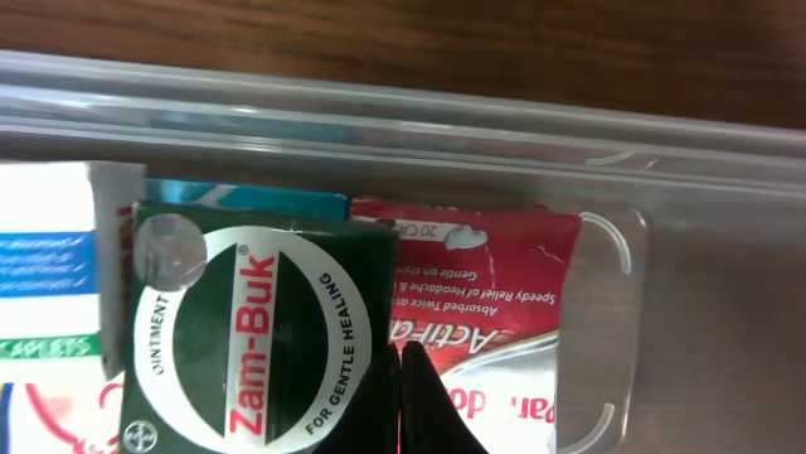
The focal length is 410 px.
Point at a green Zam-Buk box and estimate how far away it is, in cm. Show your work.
Pixel: (258, 355)
Opposite edges: (132, 329), (387, 329)
Size in pixels = 387 − 132 = 255 px
Real size ≈ 6.4 cm
Distance from the camera = focal length × real size ÷ size in pixels = 410 × 6.4 ÷ 255 = 10.3 cm
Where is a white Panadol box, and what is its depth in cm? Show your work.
Pixel: (66, 199)
Opposite edges: (72, 163), (72, 378)
Size in pixels = 378 − 163 = 215 px
Real size ≈ 4.8 cm
Distance from the camera = focal length × real size ÷ size in pixels = 410 × 4.8 ÷ 215 = 9.2 cm
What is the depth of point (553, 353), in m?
0.120
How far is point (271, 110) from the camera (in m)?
0.149
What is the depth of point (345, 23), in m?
0.148
